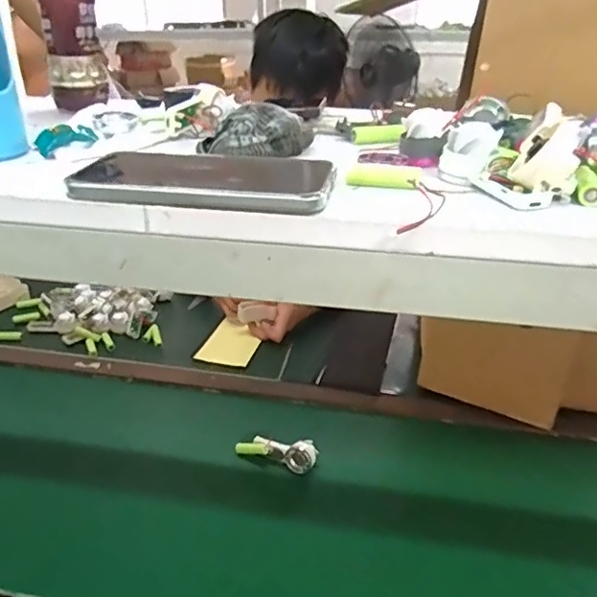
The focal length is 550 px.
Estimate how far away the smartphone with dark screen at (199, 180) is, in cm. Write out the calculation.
Endpoints: (66, 178), (333, 187)
True span ≈ 17.4 cm
Apparent span = √((333 − 66)² + (187 − 178)²) = 267 px
Distance from the camera = focal length × true span ÷ apparent span = 550 × 17.4 ÷ 267 = 35.8 cm
